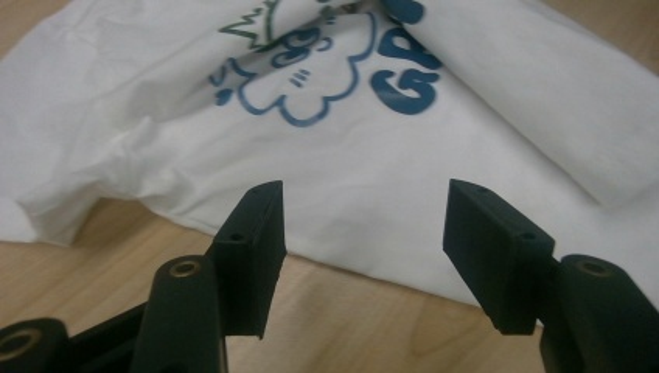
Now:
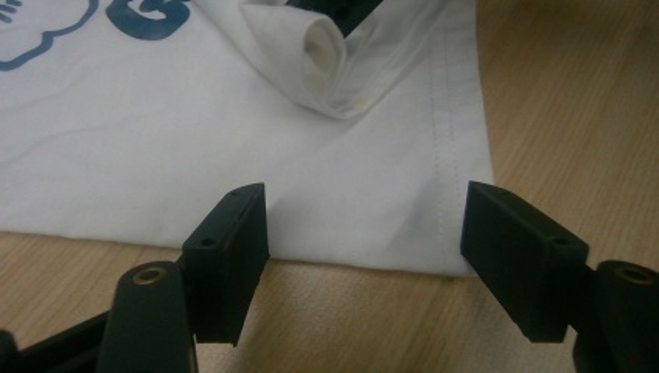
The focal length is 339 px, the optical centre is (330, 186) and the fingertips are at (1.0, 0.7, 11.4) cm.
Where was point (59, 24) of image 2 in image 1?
[332, 91]
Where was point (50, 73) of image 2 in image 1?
[333, 134]
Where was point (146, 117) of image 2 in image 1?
[415, 182]
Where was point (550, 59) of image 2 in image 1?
out of view
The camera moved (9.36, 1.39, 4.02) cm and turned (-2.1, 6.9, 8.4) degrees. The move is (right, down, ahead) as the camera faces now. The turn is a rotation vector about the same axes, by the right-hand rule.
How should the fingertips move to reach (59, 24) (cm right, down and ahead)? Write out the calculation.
Same point in image 1: (332, 91)
Lens distortion: small
Without the rotation = (332, 91) rotated by (2.1, -6.9, -8.4) degrees = (276, 80)
Shift in x = 276 - 59 = 217 px
Pixels from centre = 276 - 330 = -54 px
Depth = (focal length × move right - pixels from centre × move ahead) / shift = (339 × 9.36 - (-54) × 4.02) / 217 = (3173.04 - (-217.08)) / 217 = 3390.12 / 217 = 15.6 cm
Right of the camera ≈ -12.6 cm
Down from the camera ≈ -7.6 cm
From the fingertips = (right, down, depth) - fingertips = (-12.6, -7.6, 15.6) - (1.0, 0.7, 11.4) = (-13.6, -8.3, 4.2) cm
Between the fingers? no
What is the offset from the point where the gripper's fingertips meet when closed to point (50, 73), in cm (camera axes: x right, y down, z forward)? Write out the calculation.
Same point in image 1: (333, 134)
Lens distortion: small
Without the rotation = (333, 134) rotated by (2.1, -6.9, -8.4) degrees = (283, 124)
Shift in x = 283 - 50 = 233 px
Pixels from centre = 283 - 330 = -47 px
Depth = (focal length × move right - pixels from centre × move ahead) / shift = (339 × 9.36 - (-47) × 4.02) / 233 = (3173.04 - (-188.94)) / 233 = 3361.98 / 233 = 14.4 cm
Right of the camera = (x - centre x) × depth / focal length = (50 - 330) × 14.4 / 339 = -11.9 cm
Down from the camera = (y - centre y) × depth / focal length = (73 - 186) × 14.4 / 339 = -4.8 cm
From the fingertips = (right, down, depth) - fingertips = (-11.9, -4.8, 14.4) - (1.0, 0.7, 11.4) = (-12.9, -5.5, 3.0) cm
Between the fingers? no
